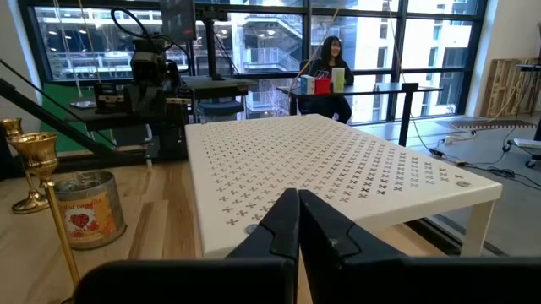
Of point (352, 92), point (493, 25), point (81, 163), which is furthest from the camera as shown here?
point (493, 25)

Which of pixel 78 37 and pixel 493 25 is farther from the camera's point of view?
pixel 493 25

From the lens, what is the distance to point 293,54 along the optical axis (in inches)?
149.50

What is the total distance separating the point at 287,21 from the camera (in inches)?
144.37

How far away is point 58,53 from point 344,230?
3.73m

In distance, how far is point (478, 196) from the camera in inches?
8.06

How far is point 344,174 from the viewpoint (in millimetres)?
236

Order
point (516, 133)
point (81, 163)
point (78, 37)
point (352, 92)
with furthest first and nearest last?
point (516, 133)
point (78, 37)
point (352, 92)
point (81, 163)

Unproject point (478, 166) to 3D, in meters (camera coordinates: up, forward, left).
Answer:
(-0.160, 2.851, -2.130)

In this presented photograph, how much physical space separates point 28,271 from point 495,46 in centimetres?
613.3

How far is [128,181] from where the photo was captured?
23.51 inches

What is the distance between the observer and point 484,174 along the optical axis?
2.67 m

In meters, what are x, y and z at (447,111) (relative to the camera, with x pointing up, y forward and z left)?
(0.718, 4.891, -3.097)

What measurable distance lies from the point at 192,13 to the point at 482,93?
546.6 cm

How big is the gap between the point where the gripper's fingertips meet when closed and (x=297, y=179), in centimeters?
11.9

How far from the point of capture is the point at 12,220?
45.3 cm

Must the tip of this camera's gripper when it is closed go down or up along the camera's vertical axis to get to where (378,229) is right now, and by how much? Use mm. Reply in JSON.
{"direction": "down", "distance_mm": 32}

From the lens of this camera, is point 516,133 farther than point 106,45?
Yes

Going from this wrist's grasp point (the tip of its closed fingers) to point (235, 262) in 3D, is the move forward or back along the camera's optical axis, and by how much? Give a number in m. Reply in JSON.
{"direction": "back", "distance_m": 0.075}

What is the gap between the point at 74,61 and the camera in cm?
287.8

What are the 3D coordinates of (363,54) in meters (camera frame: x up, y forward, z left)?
(1.518, 4.246, -1.360)

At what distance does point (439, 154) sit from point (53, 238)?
11.833 feet

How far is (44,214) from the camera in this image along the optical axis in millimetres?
469

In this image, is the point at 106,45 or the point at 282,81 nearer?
the point at 106,45

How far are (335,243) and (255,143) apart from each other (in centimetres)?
26.4

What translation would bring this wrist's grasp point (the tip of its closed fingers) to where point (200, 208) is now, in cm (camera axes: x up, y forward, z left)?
(-2.0, 7.5, 6.1)

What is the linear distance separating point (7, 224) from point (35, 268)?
166 millimetres
